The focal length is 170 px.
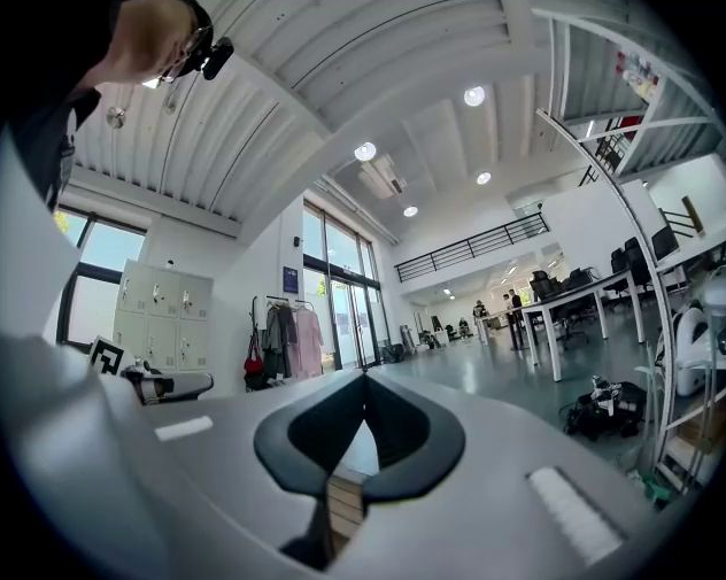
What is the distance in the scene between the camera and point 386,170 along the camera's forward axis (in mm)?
4407

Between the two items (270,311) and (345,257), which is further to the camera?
(345,257)

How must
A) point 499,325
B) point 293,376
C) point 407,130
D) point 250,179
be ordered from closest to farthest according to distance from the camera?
point 250,179 < point 293,376 < point 407,130 < point 499,325

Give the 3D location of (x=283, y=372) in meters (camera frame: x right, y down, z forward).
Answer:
(-1.000, 1.035, 1.953)

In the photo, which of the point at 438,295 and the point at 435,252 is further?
the point at 438,295

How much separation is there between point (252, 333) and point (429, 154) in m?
6.81

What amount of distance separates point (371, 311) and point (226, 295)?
398.5 cm

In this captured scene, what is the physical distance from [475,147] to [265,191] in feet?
22.27

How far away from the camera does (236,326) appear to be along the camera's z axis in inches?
74.50

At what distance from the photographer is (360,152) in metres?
3.57

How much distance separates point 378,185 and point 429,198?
3020 mm

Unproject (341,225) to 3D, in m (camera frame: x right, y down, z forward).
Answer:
(-0.698, -2.095, 5.418)

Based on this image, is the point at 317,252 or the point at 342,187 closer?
the point at 317,252

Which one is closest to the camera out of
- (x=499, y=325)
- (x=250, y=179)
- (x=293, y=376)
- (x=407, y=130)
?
(x=250, y=179)

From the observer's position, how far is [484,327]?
15.120 feet

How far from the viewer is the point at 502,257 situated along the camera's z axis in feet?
16.67

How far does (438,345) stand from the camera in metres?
6.54

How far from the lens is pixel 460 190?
609.6 cm

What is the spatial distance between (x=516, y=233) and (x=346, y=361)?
7.05m

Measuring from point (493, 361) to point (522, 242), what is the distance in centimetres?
504.0

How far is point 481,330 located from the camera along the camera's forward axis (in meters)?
4.71

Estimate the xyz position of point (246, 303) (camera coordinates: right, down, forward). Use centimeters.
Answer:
(-157.1, 19.0, 209.3)

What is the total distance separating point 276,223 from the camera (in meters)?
2.87
